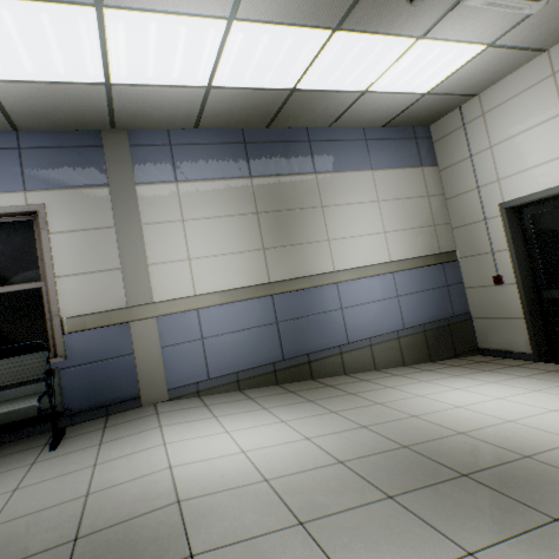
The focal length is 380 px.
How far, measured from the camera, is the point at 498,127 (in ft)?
17.2

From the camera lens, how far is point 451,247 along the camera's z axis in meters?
6.26

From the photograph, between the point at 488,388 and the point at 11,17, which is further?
the point at 488,388

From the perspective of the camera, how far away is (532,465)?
2257 mm

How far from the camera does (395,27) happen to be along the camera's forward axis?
3.50 metres

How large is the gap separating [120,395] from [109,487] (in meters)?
2.01

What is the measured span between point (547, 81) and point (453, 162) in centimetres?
165

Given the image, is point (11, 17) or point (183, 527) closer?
point (183, 527)

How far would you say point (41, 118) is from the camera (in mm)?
3960

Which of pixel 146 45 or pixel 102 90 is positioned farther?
pixel 102 90

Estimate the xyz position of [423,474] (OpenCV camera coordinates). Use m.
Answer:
(0.83, 1.11, 2.23)

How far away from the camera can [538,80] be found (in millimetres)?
4647

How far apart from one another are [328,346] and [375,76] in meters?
3.48

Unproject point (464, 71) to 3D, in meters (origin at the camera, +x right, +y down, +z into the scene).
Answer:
(2.31, -2.61, 4.60)

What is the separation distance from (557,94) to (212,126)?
4.27 meters

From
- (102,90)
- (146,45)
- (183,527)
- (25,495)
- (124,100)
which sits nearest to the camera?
(183,527)

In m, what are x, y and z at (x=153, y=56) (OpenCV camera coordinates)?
(-1.13, -2.02, 3.29)

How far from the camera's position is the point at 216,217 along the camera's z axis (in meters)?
4.88

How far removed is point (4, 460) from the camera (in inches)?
132

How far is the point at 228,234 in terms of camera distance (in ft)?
16.1

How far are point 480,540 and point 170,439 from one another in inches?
90.5

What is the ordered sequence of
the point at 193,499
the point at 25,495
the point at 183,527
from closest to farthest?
1. the point at 183,527
2. the point at 193,499
3. the point at 25,495

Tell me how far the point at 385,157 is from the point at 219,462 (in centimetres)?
507
